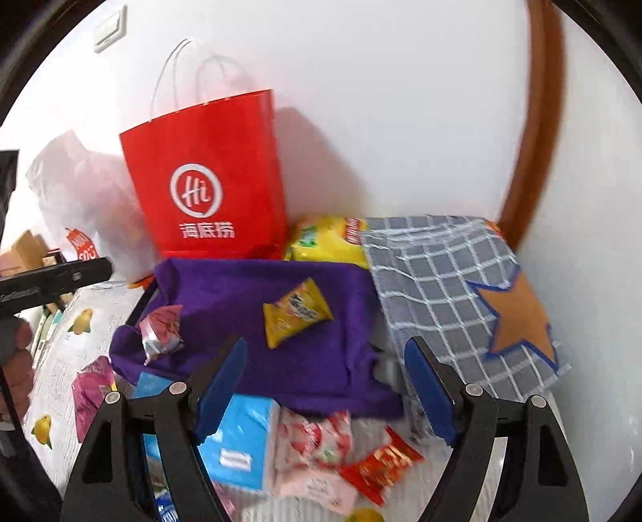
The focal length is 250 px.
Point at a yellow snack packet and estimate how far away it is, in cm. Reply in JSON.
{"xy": [297, 311], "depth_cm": 28.3}
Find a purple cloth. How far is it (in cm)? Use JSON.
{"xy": [241, 297], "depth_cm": 34.8}
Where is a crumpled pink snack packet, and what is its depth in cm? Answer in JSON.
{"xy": [161, 333], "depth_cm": 24.2}
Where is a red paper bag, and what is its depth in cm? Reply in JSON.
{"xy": [209, 177], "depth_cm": 28.0}
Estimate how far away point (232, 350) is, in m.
0.09
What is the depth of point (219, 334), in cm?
30.1
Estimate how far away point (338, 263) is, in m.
0.36
